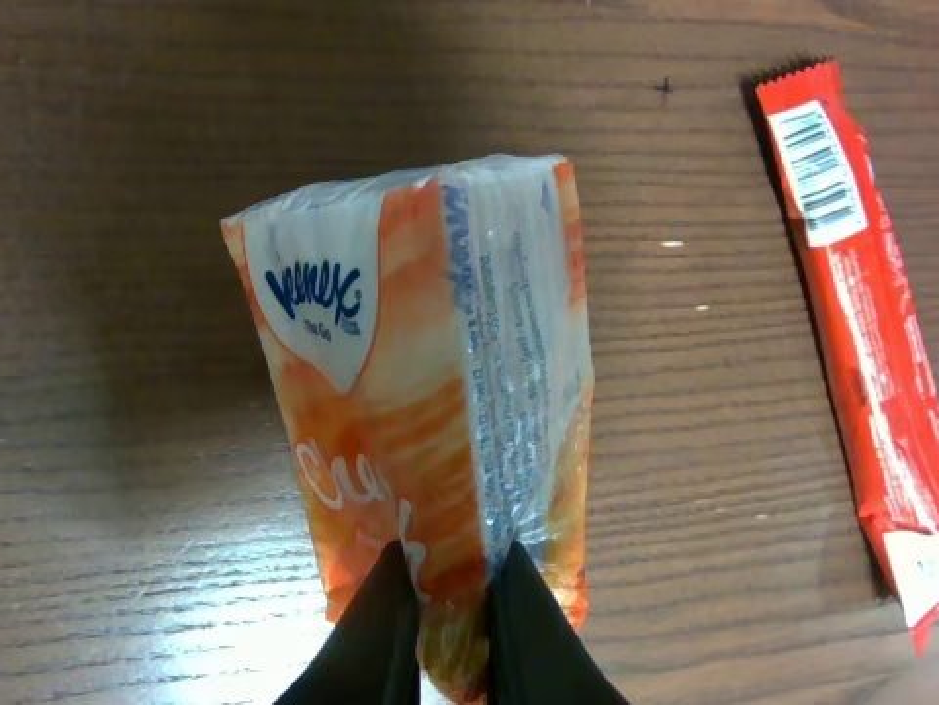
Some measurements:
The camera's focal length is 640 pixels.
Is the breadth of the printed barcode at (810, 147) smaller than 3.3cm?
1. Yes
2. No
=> 1
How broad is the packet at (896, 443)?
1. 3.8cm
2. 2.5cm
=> 2
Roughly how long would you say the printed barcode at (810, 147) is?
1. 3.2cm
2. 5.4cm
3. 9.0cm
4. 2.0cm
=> 1
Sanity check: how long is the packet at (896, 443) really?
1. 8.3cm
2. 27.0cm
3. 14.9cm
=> 3
